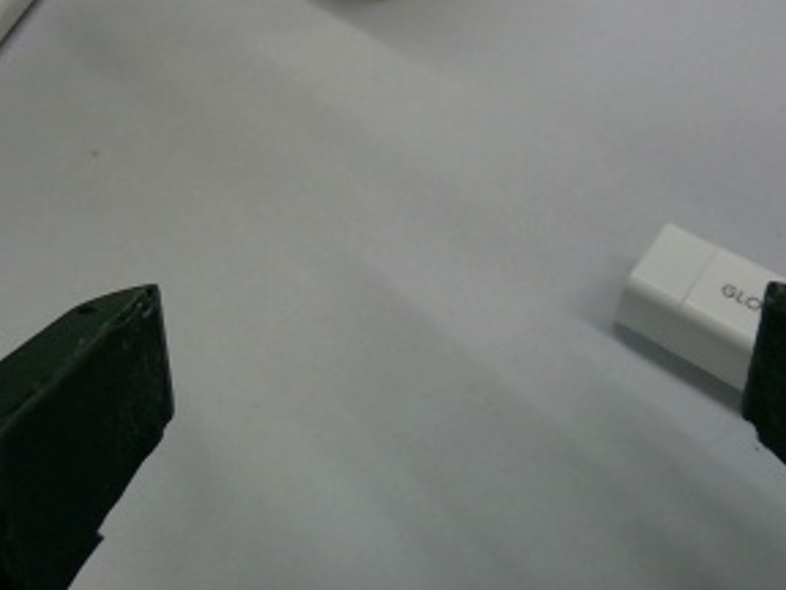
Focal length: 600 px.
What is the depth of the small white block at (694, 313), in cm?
12.8
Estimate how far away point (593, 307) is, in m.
0.141
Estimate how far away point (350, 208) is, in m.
0.168
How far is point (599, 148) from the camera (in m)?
0.166
